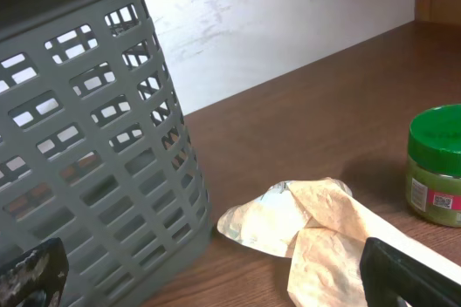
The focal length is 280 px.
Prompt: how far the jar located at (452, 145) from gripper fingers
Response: roughly 211 millimetres

